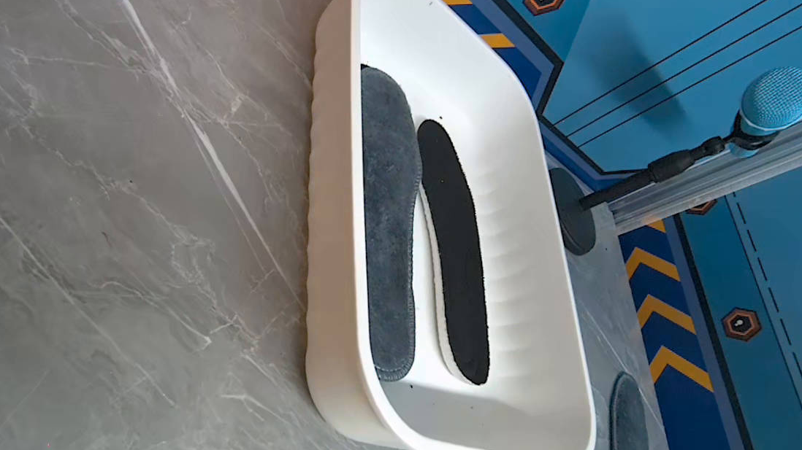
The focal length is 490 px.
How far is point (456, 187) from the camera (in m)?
0.454
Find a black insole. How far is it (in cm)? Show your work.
Position in the image: (442, 174)
Edge pixels: (438, 122), (476, 383)
Span in pixels = √((476 - 438)² + (383 - 122)²) = 264 px
Physical span ≈ 23.3 cm
Depth = focal length × physical span / span in pixels = 490 × 23.3 / 264 = 43.2 cm
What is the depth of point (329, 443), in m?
0.293
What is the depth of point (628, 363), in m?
0.649
